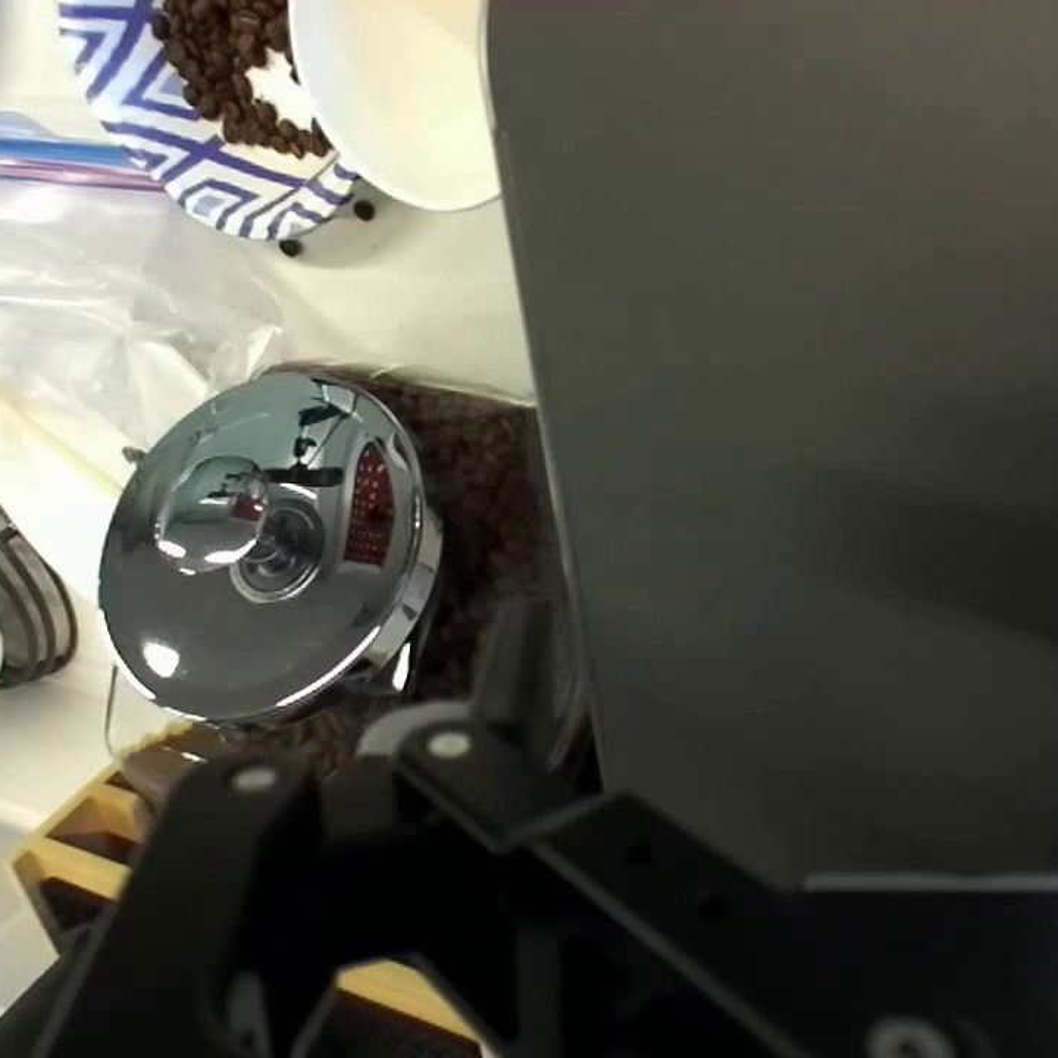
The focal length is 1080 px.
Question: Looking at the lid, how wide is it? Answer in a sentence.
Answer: The width of the lid is 4.8 inches.

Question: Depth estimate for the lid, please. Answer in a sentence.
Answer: The distance between the lens and the lid is 14.3 inches.

